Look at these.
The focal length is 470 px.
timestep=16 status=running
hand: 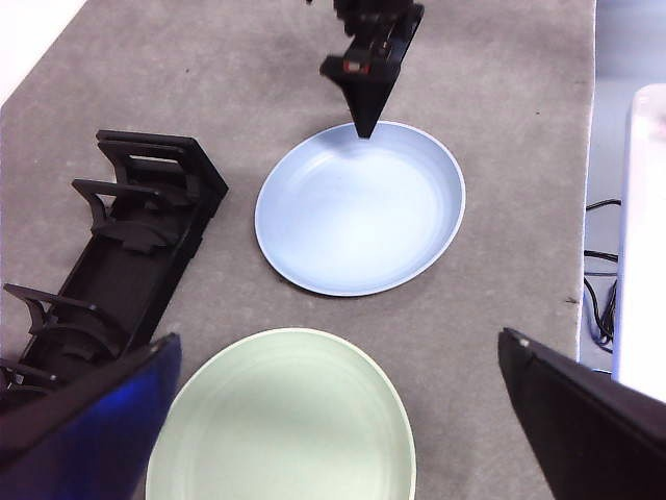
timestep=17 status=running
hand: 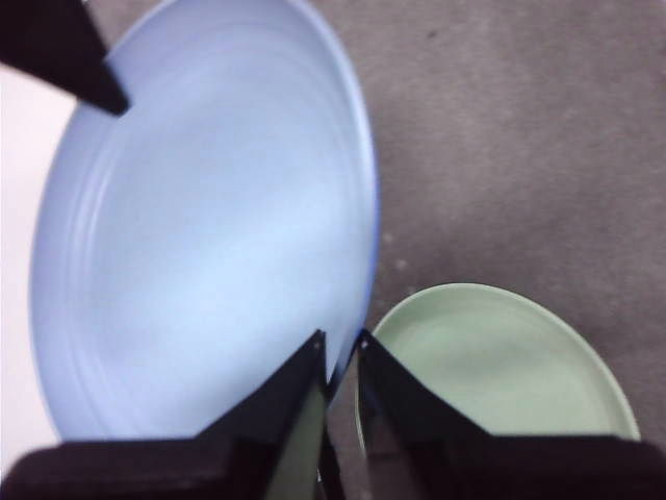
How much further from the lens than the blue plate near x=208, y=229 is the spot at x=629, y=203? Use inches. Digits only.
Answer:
3.7
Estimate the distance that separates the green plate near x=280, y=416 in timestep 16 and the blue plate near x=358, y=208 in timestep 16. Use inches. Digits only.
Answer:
8.1
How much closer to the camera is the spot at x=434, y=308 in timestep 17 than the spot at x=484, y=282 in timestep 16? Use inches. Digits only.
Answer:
2.3
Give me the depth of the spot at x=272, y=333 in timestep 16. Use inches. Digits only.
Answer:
15.4
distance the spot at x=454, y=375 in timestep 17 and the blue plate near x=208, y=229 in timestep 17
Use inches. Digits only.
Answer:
9.2
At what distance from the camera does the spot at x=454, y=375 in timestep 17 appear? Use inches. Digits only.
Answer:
13.6
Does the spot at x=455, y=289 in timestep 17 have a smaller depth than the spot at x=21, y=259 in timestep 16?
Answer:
Yep.
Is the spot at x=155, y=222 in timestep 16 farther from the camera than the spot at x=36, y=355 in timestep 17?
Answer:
Yep.
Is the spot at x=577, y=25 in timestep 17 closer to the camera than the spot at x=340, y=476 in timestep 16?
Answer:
Yep.
